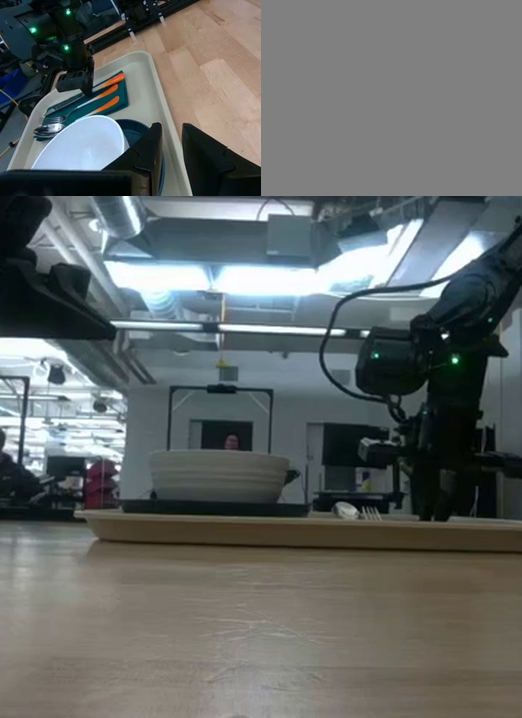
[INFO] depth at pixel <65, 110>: 0.491 meters
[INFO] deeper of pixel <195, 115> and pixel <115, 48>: pixel <115, 48>
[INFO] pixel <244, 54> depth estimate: 0.355 meters
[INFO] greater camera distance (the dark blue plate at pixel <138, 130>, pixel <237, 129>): the dark blue plate at pixel <138, 130>
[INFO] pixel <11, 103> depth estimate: 2.972 meters
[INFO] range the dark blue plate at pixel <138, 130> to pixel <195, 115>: 0.098 meters
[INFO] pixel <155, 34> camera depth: 0.576 meters
